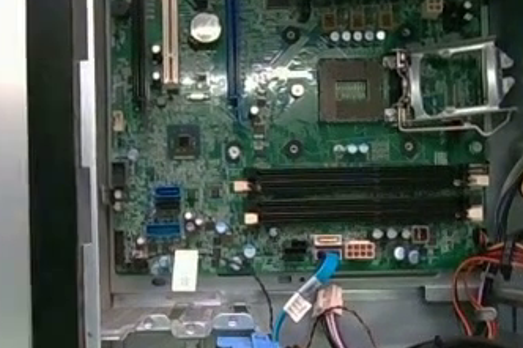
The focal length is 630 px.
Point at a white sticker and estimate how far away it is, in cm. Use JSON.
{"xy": [186, 259], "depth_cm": 35.1}
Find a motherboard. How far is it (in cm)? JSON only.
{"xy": [267, 156], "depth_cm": 40.5}
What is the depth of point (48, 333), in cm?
25.2
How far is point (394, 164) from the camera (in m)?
0.40
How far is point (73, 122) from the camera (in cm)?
25.2
